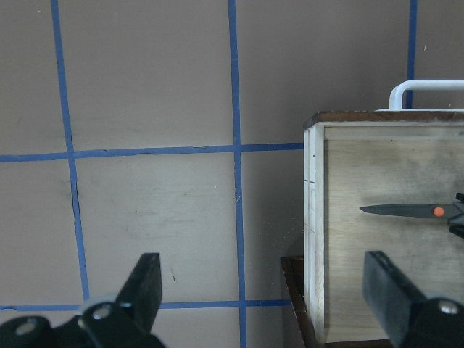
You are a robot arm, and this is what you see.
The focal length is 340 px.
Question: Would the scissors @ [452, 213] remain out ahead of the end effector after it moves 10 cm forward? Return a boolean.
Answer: true

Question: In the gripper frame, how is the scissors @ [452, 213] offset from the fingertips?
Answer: 21.3 cm to the right, then 4.6 cm down, then 20.1 cm forward

